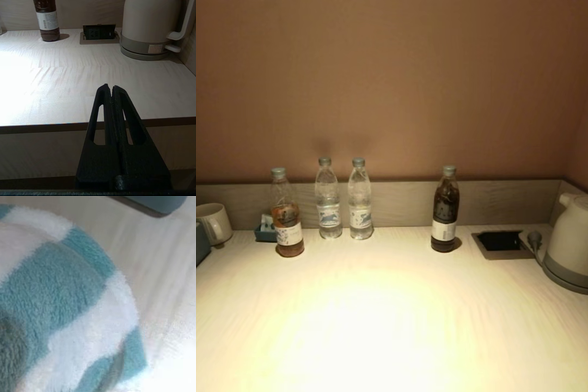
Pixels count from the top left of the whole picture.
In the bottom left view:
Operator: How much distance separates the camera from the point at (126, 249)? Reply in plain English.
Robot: Along the camera's viewing axis, the point at (126, 249) is 34.4 cm out.
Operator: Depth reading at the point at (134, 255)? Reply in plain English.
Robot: The picture puts the point at (134, 255) at a depth of 34.2 cm.
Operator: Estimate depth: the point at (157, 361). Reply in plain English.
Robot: Along the camera's viewing axis, the point at (157, 361) is 31.5 cm out.
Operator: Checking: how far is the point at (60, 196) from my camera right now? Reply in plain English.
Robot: By my estimate, the point at (60, 196) is 35.3 cm from the camera.
